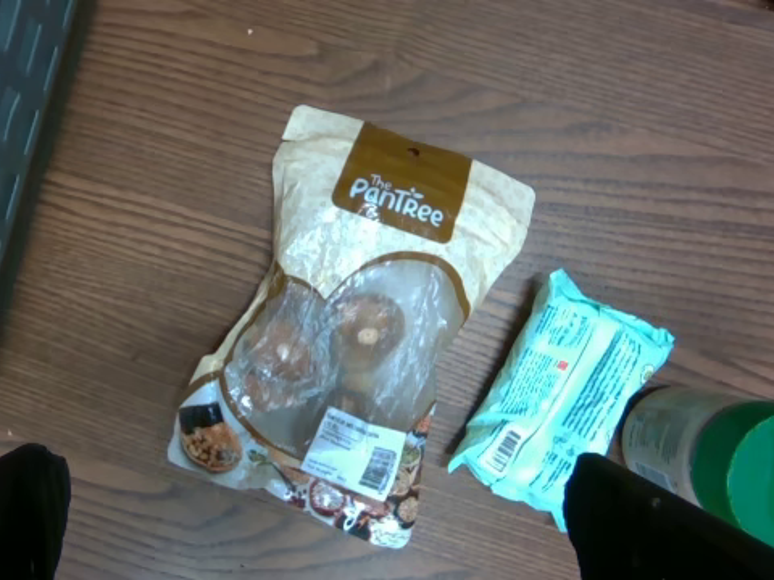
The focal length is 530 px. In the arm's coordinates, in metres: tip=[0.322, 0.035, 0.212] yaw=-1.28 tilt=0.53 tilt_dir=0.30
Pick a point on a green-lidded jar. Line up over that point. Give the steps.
Green-lidded jar: at (731, 450)
Going straight down, the gripper lands at: (310, 381)
Gap right in the picture ≈ 0.184 m
Gap up in the picture ≈ -0.023 m
Picture right, in the arm's axes = (cos(yaw), sin(yaw)) = (cos(-1.28), sin(-1.28)) = (0.287, -0.958)
Picture up, in the arm's axes = (-sin(yaw), cos(yaw)) = (0.958, 0.287)
Move = gap right * picture right + gap up * picture up = 0.184 * (0.287, -0.958) + (-0.023) * (0.958, 0.287) = (0.031, -0.183) m
Target = tip + move = (0.322, 0.035) + (0.031, -0.183) = (0.353, -0.148) m
Distance to move = sqrt(0.031^2 + (-0.183)^2) = 0.186 m
Lined up already (within 0.02 m)? 0.186 >= 0.02, so no
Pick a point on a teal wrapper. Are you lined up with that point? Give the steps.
Teal wrapper: at (587, 353)
Going straight down, the gripper lands at: (310, 381)
Gap right in the picture ≈ 0.150 m
Gap up in the picture ≈ 0.017 m
Picture right, in the arm's axes = (cos(yaw), sin(yaw)) = (cos(-1.28), sin(-1.28)) = (0.287, -0.958)
Picture up, in the arm's axes = (-sin(yaw), cos(yaw)) = (0.958, 0.287)
Move = gap right * picture right + gap up * picture up = 0.150 * (0.287, -0.958) + 0.017 * (0.958, 0.287) = (0.059, -0.139) m
Target = tip + move = (0.322, 0.035) + (0.059, -0.139) = (0.381, -0.104) m
Distance to move = sqrt(0.059^2 + (-0.139)^2) = 0.151 m
Lined up (within 0.02 m)? 0.151 >= 0.02, so no
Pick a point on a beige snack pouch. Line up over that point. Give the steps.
Beige snack pouch: at (400, 218)
Going straight down, the gripper lands at: (310, 381)
Gap right in the picture ≈ 0.048 m
Gap up in the picture ≈ 0.089 m
Picture right, in the arm's axes = (cos(yaw), sin(yaw)) = (cos(-1.28), sin(-1.28)) = (0.287, -0.958)
Picture up, in the arm's axes = (-sin(yaw), cos(yaw)) = (0.958, 0.287)
Move = gap right * picture right + gap up * picture up = 0.048 * (0.287, -0.958) + 0.089 * (0.958, 0.287) = (0.099, -0.020) m
Target = tip + move = (0.322, 0.035) + (0.099, -0.020) = (0.421, 0.015) m
Distance to move = sqrt(0.099^2 + (-0.020)^2) = 0.101 m
Lined up already (within 0.02 m)? 0.101 >= 0.02, so no
